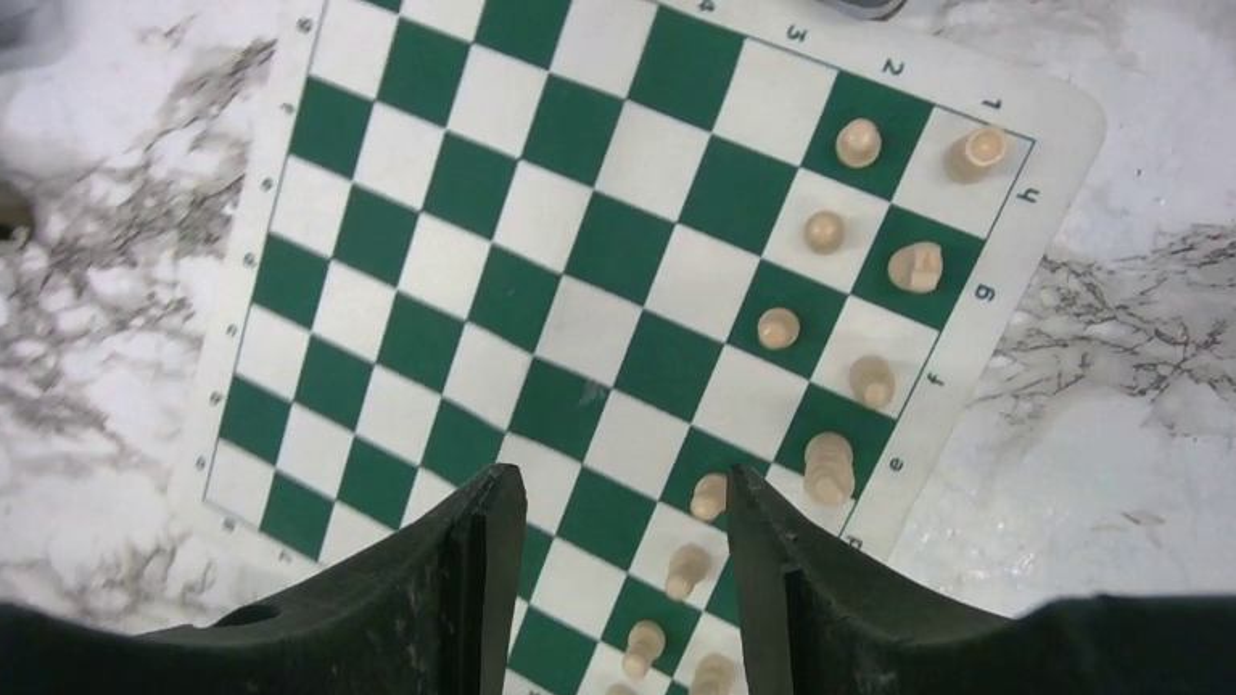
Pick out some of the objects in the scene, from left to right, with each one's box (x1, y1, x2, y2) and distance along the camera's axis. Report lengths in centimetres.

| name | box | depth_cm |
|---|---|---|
| beige chess piece | [621, 619, 666, 681] | 30.3 |
| beige chess piece | [665, 544, 711, 602] | 29.7 |
| beige chess piece | [690, 473, 727, 521] | 28.1 |
| beige chess piece | [758, 307, 800, 351] | 26.6 |
| beige chess piece | [803, 433, 855, 507] | 26.5 |
| beige chess piece | [805, 211, 847, 256] | 24.6 |
| beige chess piece | [835, 117, 882, 169] | 23.9 |
| beige chess piece | [850, 356, 895, 410] | 26.3 |
| beige chess piece | [887, 241, 943, 294] | 22.9 |
| beige chess piece | [946, 125, 1009, 183] | 22.8 |

